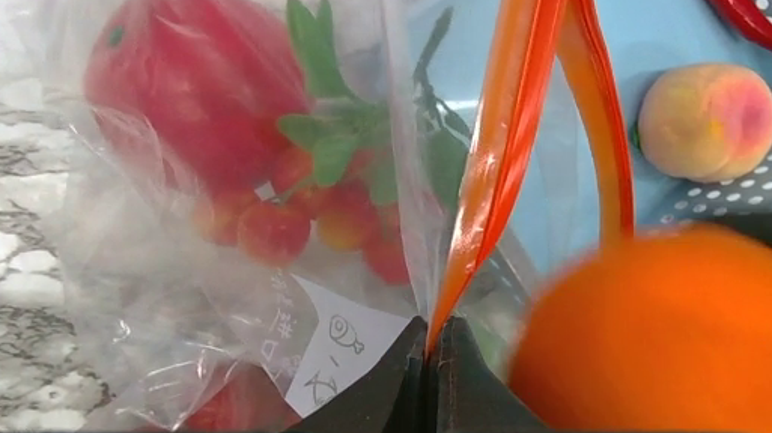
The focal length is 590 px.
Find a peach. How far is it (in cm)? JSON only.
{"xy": [708, 116], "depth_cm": 34.5}
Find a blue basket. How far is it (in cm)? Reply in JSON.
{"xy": [661, 26], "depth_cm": 39.5}
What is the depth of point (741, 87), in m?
0.346
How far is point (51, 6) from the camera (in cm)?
25.3
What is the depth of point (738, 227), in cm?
13.9
